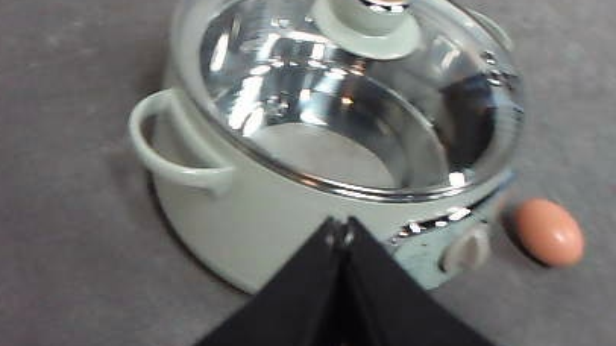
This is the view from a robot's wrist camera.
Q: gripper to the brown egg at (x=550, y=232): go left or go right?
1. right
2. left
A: 1.
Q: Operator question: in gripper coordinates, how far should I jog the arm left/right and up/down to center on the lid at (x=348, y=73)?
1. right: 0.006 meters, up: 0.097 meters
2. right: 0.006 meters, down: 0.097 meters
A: 2.
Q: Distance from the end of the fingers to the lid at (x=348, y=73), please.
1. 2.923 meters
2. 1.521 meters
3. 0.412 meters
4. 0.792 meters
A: 3.
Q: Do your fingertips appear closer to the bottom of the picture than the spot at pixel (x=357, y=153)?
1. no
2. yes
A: 2.
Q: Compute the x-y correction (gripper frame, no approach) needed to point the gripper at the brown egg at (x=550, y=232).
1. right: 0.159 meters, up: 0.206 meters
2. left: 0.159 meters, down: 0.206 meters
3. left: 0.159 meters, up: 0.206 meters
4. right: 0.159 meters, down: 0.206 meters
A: 4.
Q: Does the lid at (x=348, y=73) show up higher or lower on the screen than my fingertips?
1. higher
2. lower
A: 1.
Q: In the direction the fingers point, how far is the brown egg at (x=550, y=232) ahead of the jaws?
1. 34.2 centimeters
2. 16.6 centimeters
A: 1.
